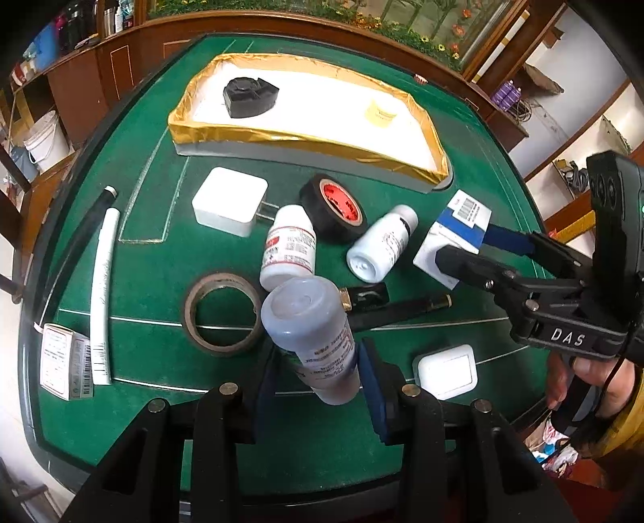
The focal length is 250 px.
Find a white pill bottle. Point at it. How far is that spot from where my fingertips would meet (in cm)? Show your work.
Where the fingertips would meet: pixel (317, 341), depth ≈ 13.1 cm
White pill bottle: pixel (372, 256), depth ≈ 17.3 cm
Forward = object depth − fingertip depth = 17.3 − 13.1 = 4.2 cm
Right of the fingertips ≈ 3.9 cm
Down from the fingertips ≈ -4.9 cm
Straight-line distance = √(forward² + right² + down²) = √(4.2² + 3.9² + (-4.9)²) = 7.5 cm
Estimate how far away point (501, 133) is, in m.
1.048
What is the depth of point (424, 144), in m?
0.262
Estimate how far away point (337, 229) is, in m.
0.179
